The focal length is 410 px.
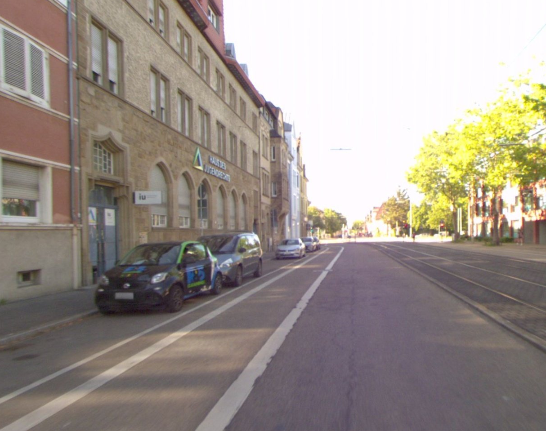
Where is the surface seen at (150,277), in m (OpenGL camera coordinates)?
(-2.41, -1.32, -9.09)

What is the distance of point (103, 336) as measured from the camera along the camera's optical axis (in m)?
8.00

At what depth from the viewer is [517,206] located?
4688 centimetres

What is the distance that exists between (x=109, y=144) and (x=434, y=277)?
11899mm

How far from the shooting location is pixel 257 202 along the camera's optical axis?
36.1 meters

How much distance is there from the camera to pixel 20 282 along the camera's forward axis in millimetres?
11883

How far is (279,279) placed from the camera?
1572 cm

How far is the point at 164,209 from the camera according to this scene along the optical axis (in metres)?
19.7

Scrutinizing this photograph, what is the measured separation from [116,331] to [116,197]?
27.9ft

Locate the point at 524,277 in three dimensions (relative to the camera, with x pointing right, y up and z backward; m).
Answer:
(8.00, -1.97, -11.66)

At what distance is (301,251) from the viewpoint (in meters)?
28.1

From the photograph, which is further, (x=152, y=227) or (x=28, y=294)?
(x=152, y=227)

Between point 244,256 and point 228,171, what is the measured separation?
14.8m

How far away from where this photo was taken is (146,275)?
9253mm

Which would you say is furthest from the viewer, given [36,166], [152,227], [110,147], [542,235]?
[542,235]

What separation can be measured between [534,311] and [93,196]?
50.0 ft

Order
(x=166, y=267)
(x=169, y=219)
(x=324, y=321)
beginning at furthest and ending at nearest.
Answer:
1. (x=169, y=219)
2. (x=166, y=267)
3. (x=324, y=321)

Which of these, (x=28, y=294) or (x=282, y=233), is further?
(x=282, y=233)

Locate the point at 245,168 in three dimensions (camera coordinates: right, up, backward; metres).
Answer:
(-1.78, 3.58, -33.02)

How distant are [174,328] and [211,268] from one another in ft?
10.2

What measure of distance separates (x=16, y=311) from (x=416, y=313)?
9.04 m

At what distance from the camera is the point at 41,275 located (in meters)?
12.0
